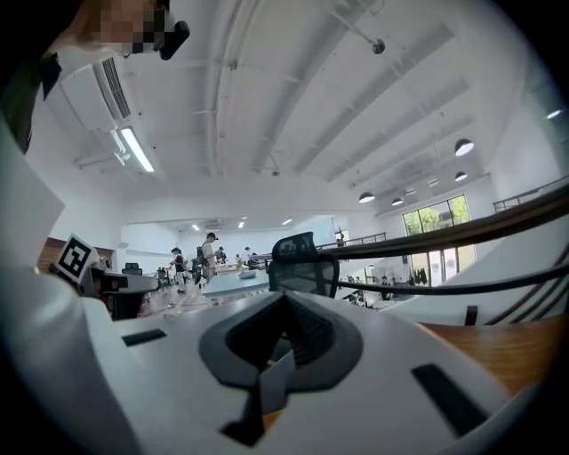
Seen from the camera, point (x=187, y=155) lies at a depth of 258.8 cm.
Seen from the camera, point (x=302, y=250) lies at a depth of 75.9 cm.
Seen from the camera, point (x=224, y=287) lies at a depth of 124.0 cm.
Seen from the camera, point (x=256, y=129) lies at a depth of 256.3 cm.
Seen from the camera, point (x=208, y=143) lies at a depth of 233.0 cm.
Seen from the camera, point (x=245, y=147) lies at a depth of 303.6 cm.
